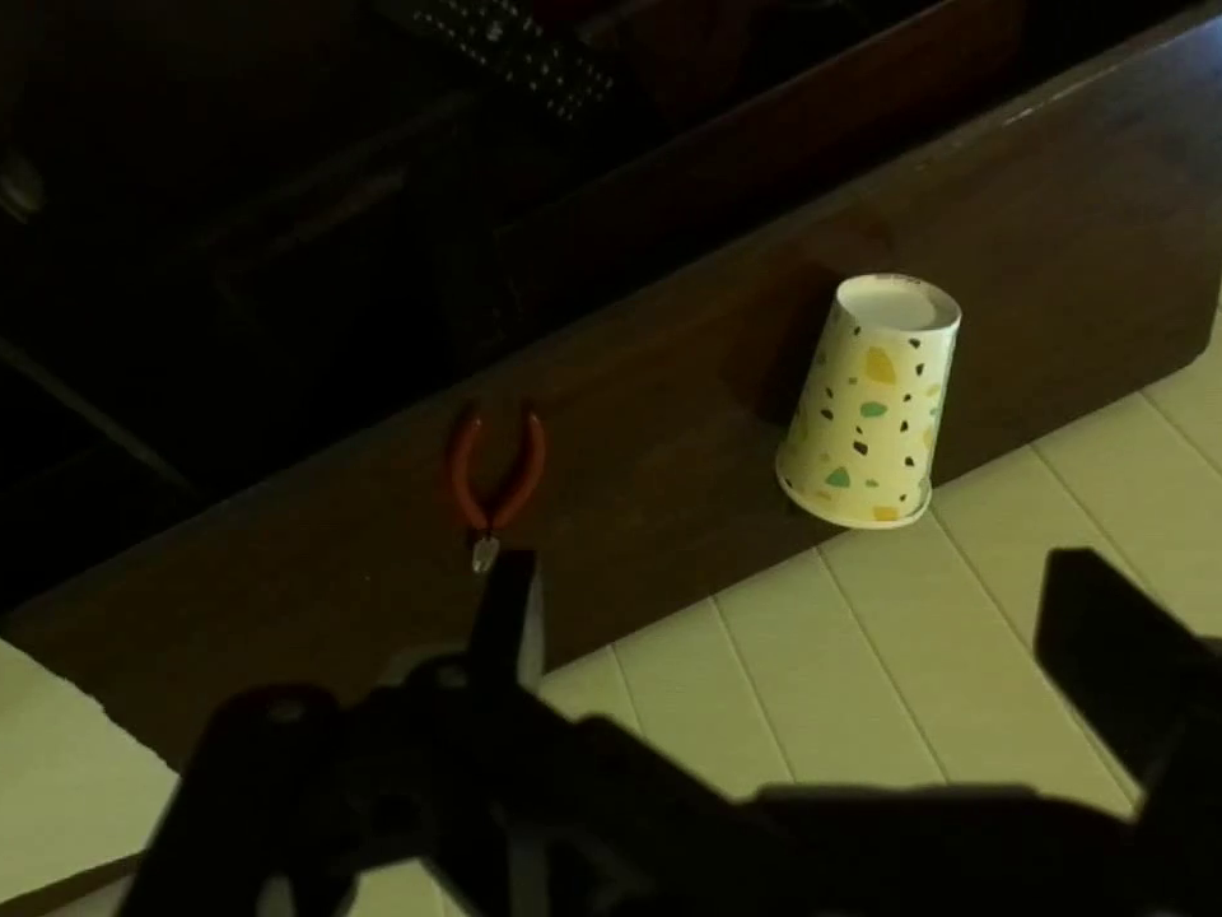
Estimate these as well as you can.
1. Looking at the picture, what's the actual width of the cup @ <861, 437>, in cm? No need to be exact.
7 centimeters
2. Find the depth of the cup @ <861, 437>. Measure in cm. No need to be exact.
46 centimeters
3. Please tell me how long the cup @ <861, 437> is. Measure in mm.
130 millimeters
